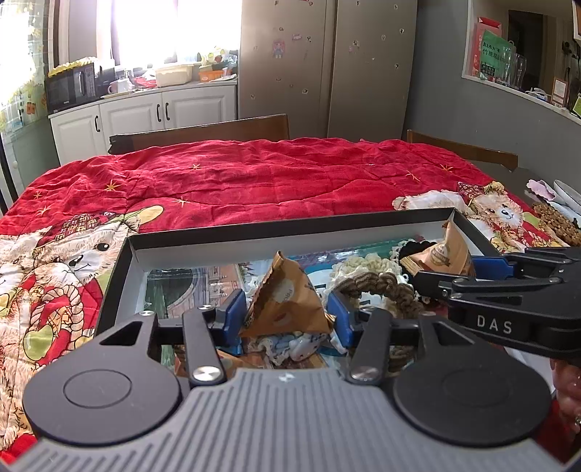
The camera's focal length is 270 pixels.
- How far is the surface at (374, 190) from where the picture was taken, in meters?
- I'd estimate 0.353 m.
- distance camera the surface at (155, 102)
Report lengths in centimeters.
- Maybe 137.1 cm.
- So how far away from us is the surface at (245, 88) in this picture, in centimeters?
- Estimated at 113.6 cm.
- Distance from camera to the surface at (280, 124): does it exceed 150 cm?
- No
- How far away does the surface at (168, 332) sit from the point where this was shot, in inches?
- Somewhere near 3.5 in.
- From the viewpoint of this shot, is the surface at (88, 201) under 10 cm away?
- No
